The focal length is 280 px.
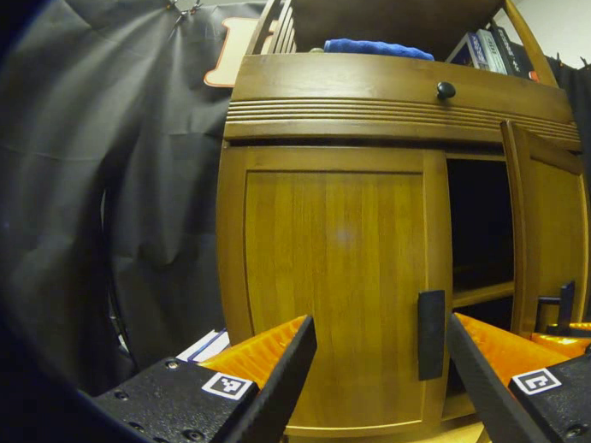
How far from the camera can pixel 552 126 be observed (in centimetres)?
24.9

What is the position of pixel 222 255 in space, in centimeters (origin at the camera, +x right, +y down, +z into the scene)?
(-8.1, 4.2, 29.1)

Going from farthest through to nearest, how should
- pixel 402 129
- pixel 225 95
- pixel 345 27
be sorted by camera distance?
pixel 225 95 > pixel 345 27 > pixel 402 129

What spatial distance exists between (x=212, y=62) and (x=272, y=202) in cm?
64.9

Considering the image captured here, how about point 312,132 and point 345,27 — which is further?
point 345,27

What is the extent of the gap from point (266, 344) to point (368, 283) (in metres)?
0.19

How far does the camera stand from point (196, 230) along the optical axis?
25.97 inches

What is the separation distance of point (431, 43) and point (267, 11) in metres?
0.49

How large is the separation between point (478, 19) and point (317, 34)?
44.0 cm

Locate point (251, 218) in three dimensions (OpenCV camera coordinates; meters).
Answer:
(-0.049, -0.003, 0.296)

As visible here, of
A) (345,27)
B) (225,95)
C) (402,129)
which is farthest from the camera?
(225,95)

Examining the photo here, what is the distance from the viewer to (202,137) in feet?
2.13

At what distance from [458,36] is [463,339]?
31.73 inches

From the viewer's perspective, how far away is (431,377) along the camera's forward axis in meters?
0.25

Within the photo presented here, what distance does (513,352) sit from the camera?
3.08 inches

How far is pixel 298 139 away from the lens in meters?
0.30

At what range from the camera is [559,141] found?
246 millimetres

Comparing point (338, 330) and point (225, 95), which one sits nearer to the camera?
point (338, 330)

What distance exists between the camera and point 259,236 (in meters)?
0.29

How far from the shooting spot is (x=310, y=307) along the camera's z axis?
290 millimetres

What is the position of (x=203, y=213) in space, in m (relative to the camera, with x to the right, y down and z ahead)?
(-0.235, -0.018, 0.670)

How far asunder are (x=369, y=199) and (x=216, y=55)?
2.364 feet

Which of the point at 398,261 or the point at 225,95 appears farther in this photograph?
the point at 225,95
